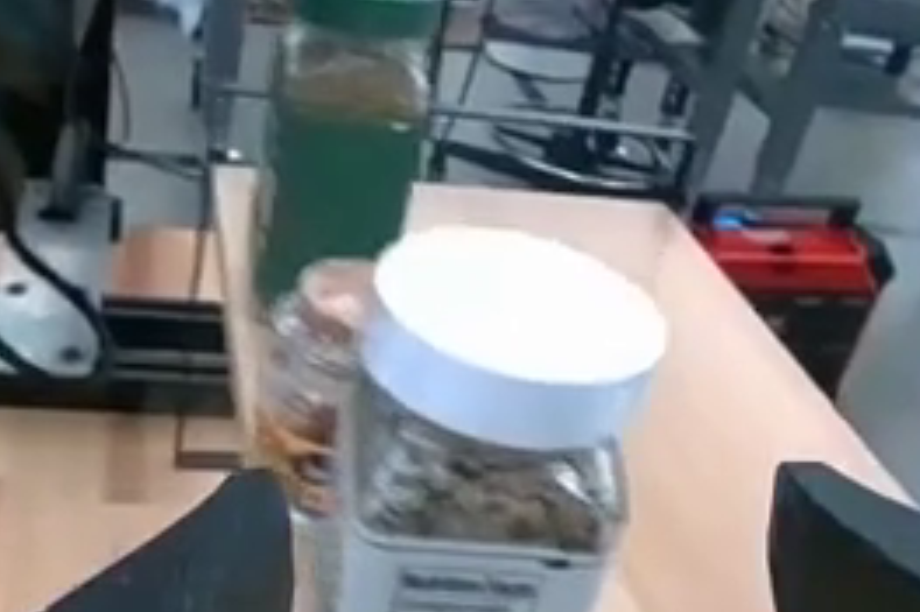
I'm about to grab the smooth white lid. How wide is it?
4.2 centimetres

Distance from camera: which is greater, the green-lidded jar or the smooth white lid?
The green-lidded jar

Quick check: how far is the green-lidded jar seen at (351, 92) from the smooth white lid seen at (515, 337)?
16.6 centimetres

